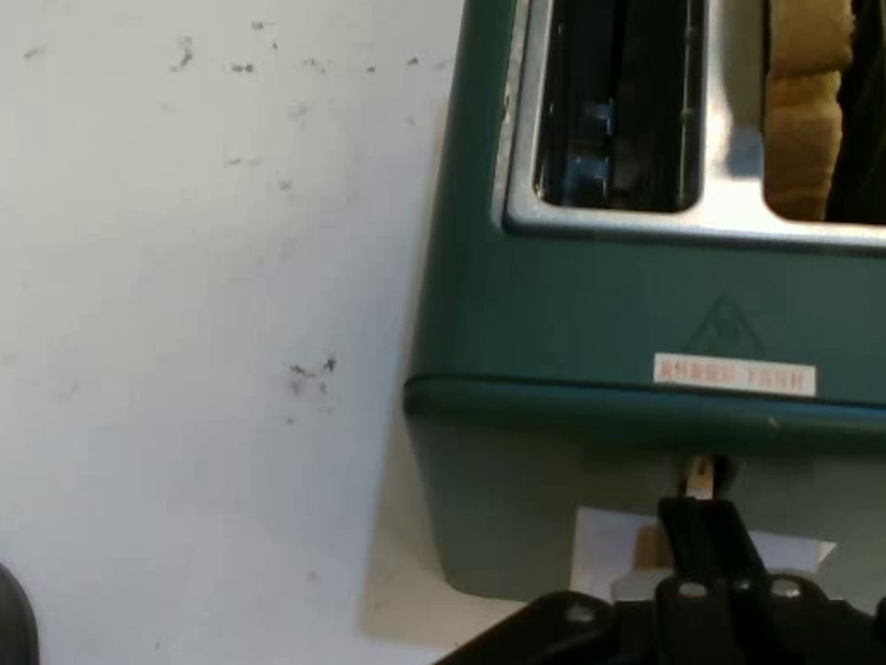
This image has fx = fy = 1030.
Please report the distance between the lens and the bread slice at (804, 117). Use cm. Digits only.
21.3
